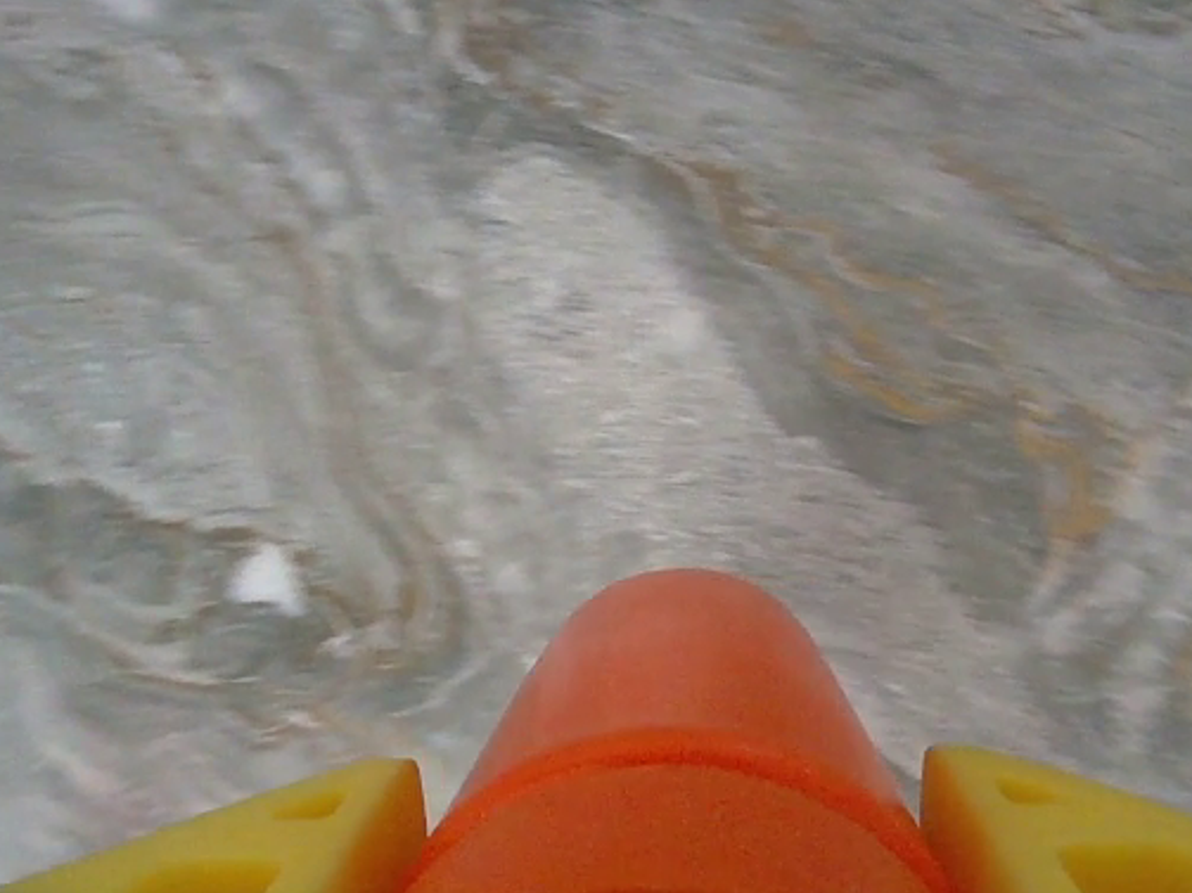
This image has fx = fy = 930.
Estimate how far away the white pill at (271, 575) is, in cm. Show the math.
Physical size: about 1.6 cm
Endpoints: (264, 604), (279, 544)
Size in pixels = sqrt((279 - 264)^2 + (604 - 544)^2) = 62 px
Distance from the camera = focal length * physical size / size in pixels = 930 * 1.6 / 62 = 24.0 cm
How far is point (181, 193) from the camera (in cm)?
25.7
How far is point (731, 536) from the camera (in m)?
0.216
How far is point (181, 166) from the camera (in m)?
0.257
